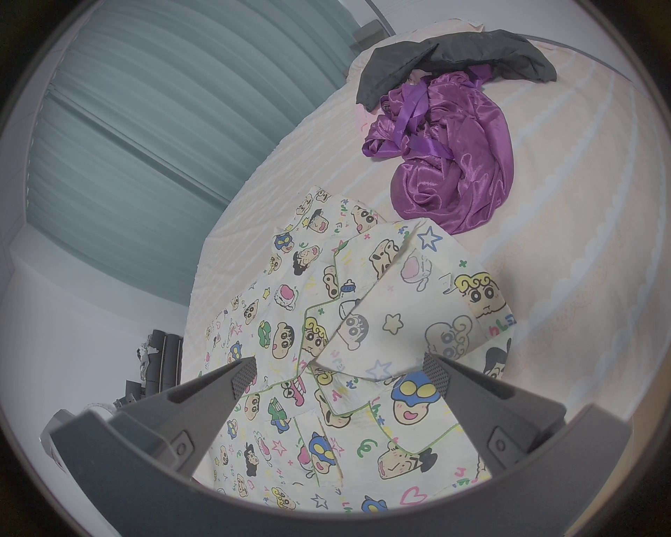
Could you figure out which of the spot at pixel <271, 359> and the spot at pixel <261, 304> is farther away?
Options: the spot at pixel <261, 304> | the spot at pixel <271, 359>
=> the spot at pixel <261, 304>
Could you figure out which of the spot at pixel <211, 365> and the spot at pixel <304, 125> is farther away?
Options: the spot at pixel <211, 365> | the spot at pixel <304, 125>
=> the spot at pixel <304, 125>
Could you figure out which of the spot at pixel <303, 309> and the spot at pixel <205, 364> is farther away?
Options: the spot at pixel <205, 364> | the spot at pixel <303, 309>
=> the spot at pixel <205, 364>
